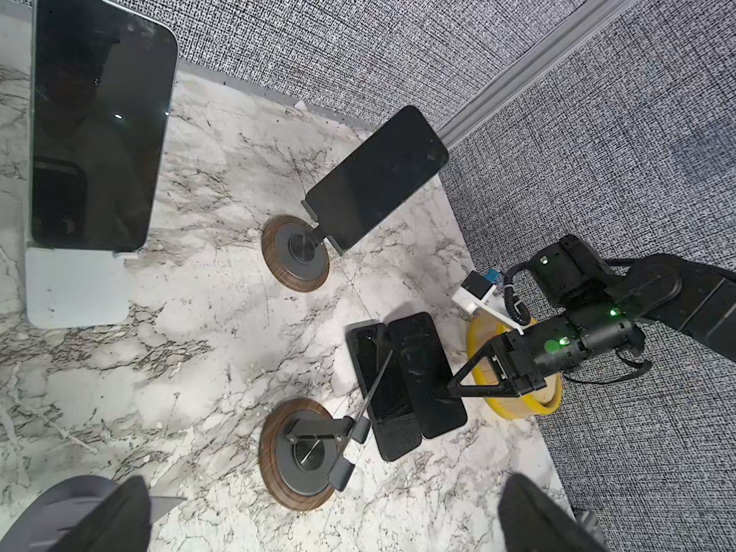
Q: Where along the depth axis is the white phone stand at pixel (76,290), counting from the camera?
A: 25.8 centimeters
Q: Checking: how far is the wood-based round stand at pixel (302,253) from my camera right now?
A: 43.1 centimeters
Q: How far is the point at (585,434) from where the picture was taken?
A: 69.9 centimeters
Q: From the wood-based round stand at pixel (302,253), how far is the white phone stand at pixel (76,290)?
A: 22.8 centimeters
